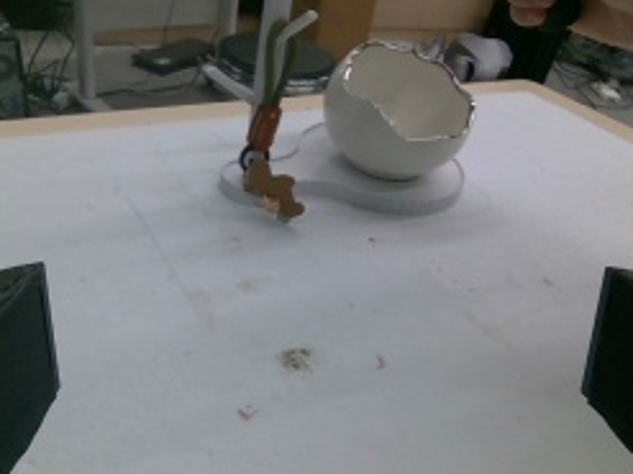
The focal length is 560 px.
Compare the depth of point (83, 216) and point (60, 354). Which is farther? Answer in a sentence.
Point (83, 216) lies farther out.
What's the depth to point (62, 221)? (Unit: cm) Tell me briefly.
Depth: 41.5 cm.
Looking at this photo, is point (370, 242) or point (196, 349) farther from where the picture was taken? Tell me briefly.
point (370, 242)
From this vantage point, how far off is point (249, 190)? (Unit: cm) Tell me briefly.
47.3 cm from the camera.
